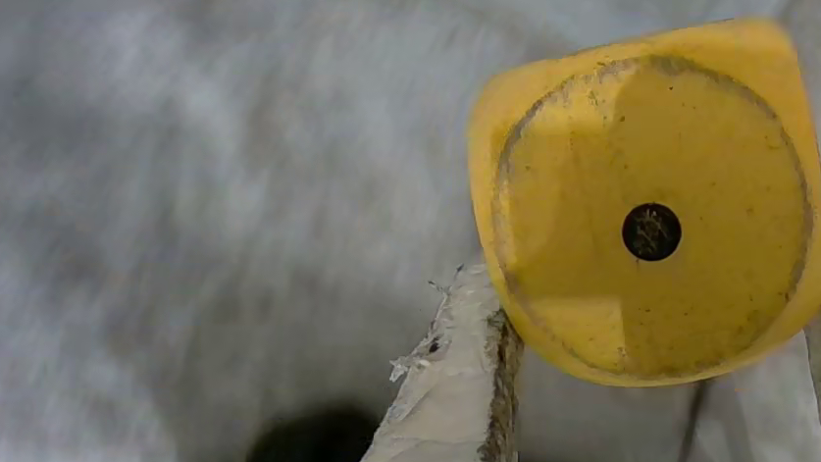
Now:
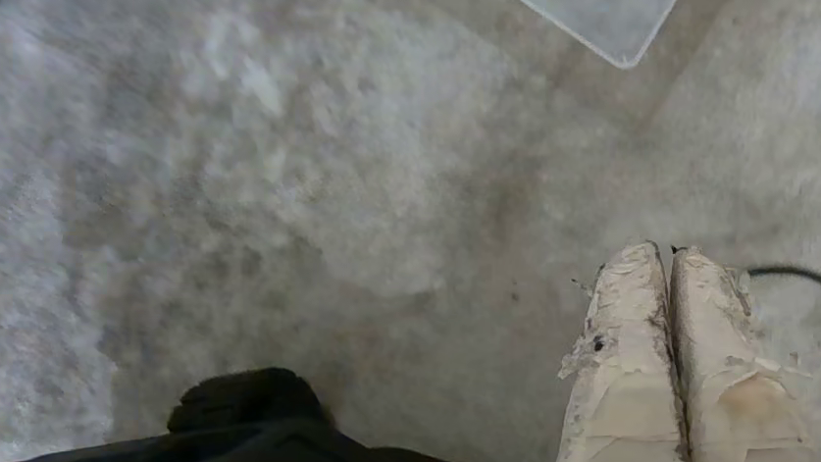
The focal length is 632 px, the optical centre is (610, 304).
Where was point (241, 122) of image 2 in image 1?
[203, 149]
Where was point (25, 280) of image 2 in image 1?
[29, 328]
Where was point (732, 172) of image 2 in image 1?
out of view
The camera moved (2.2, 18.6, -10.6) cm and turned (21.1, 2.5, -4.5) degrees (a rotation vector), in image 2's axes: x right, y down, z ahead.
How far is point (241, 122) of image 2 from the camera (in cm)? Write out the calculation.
Same point in image 1: (203, 149)
Lens distortion: small
Corrected for the turn = (203, 149) rotated by (-21.1, -2.5, 4.5) degrees = (180, 351)
Disparity in y = 351 − 122 = 229 px
Pixels from centre = 351 − 304 = 47 px
Depth = (focal length × move down − pixels from centre × move ahead) ÷ disparity = (632 × 18.6 − 47 × (-10.6)) ÷ 229 = (11755.2 − (-498.2)) ÷ 229 = 12253.4 ÷ 229 = 53.5 cm
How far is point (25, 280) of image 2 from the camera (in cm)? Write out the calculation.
Same point in image 1: (29, 328)
Lens distortion: small
Corrected for the turn = (29, 328) rotated by (-21.1, -2.5, 4.5) degrees = (-81, 527)
Disparity in y = 527 − 280 = 247 px
Pixels from centre = 527 − 304 = 223 px
Depth = (focal length × move down − pixels from centre × move ahead) ÷ disparity = (632 × 18.6 − 223 × (-10.6)) ÷ 247 = (11755.2 − (-2363.8)) ÷ 247 = 14119 ÷ 247 = 57.2 cm
